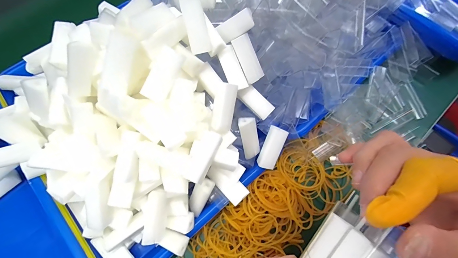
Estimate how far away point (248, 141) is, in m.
0.243
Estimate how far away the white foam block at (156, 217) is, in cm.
21.4
